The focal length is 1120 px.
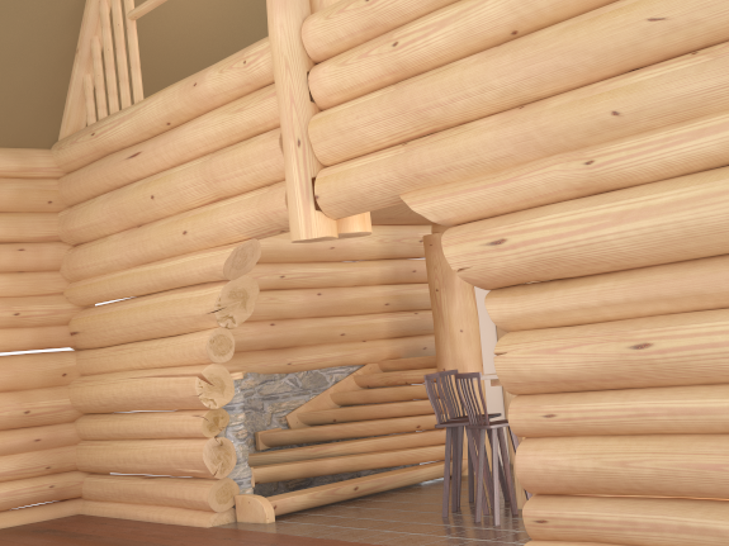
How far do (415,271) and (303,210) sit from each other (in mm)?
5272

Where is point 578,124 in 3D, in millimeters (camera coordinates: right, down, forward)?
(1387, -962, 7251)

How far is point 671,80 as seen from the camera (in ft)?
21.8

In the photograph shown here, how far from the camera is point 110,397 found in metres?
12.8

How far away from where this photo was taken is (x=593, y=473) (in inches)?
283

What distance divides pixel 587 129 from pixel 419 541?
12.4 feet

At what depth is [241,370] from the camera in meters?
13.1

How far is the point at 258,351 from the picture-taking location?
44.0ft

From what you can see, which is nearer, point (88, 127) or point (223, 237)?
point (223, 237)

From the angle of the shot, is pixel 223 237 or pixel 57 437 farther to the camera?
pixel 57 437

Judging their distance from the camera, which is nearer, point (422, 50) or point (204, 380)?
point (422, 50)

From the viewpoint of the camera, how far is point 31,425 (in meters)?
13.5

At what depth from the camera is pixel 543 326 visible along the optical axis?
7.76 metres

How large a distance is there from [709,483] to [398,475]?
20.4 ft

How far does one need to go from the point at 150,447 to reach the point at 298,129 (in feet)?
14.4

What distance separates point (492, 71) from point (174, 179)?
465 cm

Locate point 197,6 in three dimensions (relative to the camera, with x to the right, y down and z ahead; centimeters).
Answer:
(-200, -320, 1402)

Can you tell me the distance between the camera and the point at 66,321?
45.6ft

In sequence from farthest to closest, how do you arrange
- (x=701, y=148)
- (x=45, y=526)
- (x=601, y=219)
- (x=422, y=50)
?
(x=45, y=526) → (x=422, y=50) → (x=601, y=219) → (x=701, y=148)

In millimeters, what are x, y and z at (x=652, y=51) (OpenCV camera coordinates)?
(1766, -1365, 6857)

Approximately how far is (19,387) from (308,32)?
246 inches

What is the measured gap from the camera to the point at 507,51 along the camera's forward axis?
7.77 m

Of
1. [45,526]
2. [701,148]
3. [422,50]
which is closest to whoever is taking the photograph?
[701,148]
